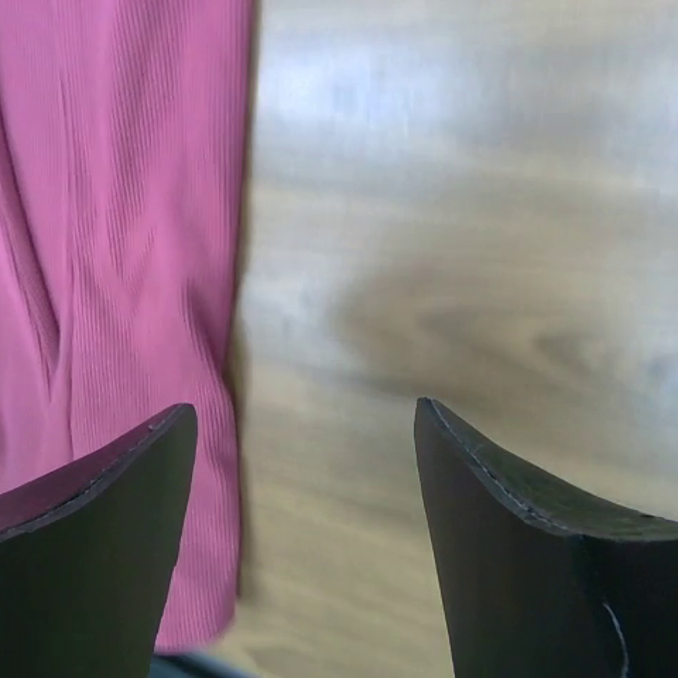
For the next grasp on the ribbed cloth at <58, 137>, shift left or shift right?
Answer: left
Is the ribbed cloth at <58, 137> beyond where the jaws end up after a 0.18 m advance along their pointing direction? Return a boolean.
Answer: false
